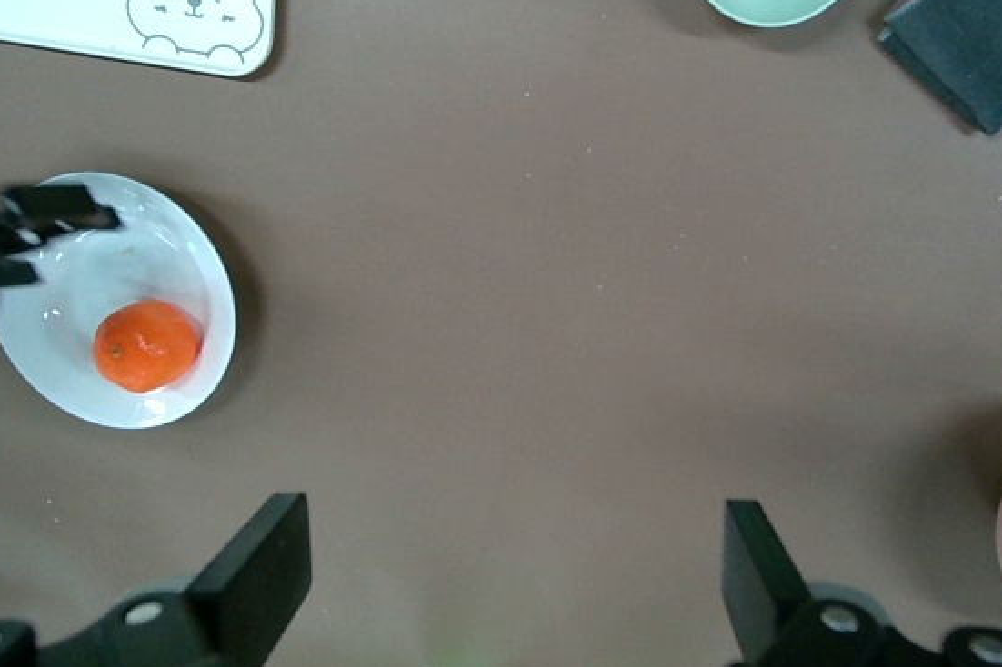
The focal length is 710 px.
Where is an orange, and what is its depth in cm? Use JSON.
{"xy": [148, 344], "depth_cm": 56.3}
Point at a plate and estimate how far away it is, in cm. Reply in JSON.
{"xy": [186, 257], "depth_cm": 59.2}
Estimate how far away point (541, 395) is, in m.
0.60
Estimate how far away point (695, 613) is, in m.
0.63
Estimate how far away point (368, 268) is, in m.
0.59
